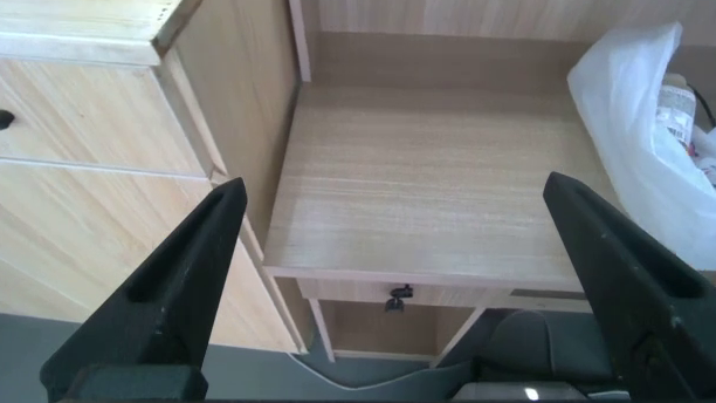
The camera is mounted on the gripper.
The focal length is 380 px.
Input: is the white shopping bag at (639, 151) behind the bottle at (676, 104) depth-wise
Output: no
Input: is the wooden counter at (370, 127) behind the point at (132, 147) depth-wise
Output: yes
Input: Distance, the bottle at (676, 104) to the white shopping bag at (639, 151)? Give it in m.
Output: Just about 0.173 meters.
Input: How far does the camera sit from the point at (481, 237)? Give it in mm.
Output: About 411 millimeters.
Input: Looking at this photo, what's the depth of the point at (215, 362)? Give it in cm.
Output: Its depth is about 92.1 centimeters.
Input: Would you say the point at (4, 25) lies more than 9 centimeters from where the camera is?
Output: yes
